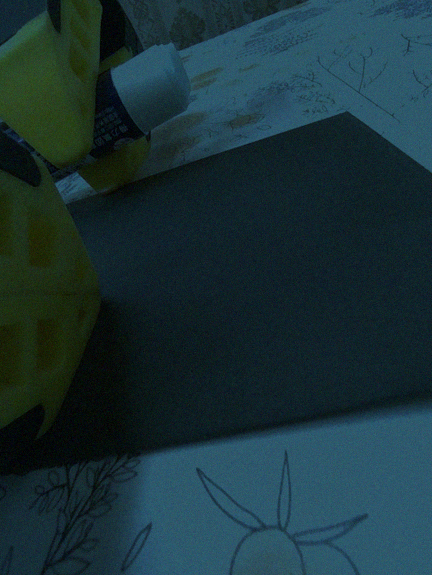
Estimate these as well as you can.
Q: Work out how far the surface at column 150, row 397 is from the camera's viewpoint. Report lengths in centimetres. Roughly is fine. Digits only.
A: 6
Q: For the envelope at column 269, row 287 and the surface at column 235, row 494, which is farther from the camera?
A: envelope at column 269, row 287
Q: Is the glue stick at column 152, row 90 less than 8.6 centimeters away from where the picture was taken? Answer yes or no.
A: No.
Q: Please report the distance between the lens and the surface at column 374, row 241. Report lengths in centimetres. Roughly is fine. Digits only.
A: 8
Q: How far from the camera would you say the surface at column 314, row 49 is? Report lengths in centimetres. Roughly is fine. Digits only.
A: 25
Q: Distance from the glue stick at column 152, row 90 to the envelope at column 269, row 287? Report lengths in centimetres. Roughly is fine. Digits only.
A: 9
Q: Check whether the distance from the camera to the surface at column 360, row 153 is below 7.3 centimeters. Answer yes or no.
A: No.
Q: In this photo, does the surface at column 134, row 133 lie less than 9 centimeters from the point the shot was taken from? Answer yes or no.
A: No.
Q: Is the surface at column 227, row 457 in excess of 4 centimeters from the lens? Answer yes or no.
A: Yes.
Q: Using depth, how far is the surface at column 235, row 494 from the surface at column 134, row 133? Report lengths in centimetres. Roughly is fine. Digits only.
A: 13
